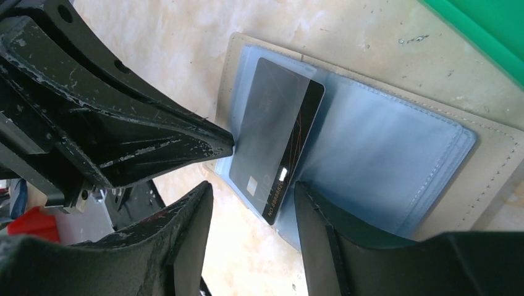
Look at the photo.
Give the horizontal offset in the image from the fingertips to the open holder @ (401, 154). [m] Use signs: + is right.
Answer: 0.064
